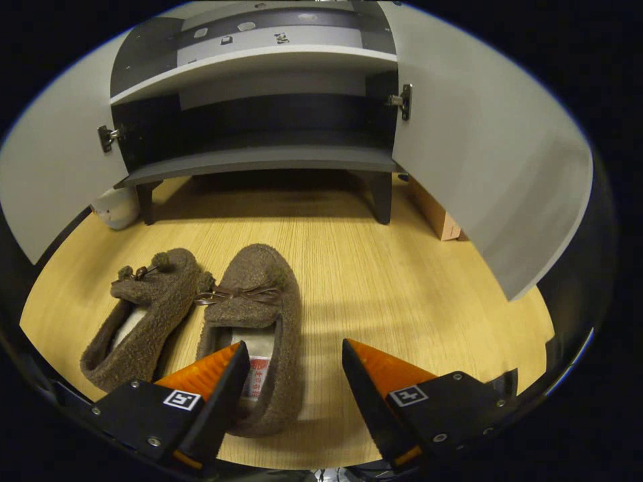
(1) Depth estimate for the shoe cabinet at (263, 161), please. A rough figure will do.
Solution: about 263 mm
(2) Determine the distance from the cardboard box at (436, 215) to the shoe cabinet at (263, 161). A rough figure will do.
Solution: about 310 mm
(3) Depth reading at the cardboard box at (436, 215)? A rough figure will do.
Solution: about 352 mm
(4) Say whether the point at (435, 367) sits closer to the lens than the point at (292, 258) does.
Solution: yes
